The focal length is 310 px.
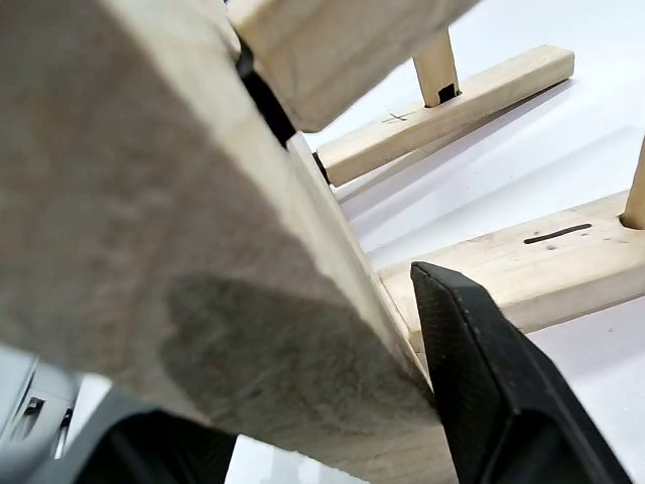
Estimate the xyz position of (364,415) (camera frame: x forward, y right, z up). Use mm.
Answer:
(63, 6, -33)

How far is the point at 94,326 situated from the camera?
4.0 cm

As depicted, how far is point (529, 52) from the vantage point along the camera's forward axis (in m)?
0.244

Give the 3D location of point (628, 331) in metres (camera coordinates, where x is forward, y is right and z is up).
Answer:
(0.109, 0.106, -0.027)

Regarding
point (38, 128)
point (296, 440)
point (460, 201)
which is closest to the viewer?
point (38, 128)

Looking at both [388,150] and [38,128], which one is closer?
[38,128]

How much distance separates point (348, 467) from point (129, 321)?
5.9 centimetres

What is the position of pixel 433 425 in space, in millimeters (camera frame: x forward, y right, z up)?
(74, 24, -41)

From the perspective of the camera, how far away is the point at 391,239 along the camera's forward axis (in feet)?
0.658

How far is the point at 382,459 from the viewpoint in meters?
0.083

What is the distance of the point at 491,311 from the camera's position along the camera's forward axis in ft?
0.215

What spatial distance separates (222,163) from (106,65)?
1.3 centimetres

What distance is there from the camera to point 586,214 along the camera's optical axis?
128 millimetres

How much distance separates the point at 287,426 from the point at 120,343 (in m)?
0.033

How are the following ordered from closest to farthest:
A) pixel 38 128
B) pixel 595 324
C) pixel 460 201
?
pixel 38 128 < pixel 595 324 < pixel 460 201

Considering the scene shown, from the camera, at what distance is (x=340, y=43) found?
4.8 cm

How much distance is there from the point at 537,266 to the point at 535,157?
0.110 meters

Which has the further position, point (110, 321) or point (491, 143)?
point (491, 143)

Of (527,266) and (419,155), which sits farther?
(419,155)

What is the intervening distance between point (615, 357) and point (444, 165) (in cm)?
15.9

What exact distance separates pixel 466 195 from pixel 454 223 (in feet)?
0.087

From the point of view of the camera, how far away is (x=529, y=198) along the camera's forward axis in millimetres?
172

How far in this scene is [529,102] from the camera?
232 millimetres
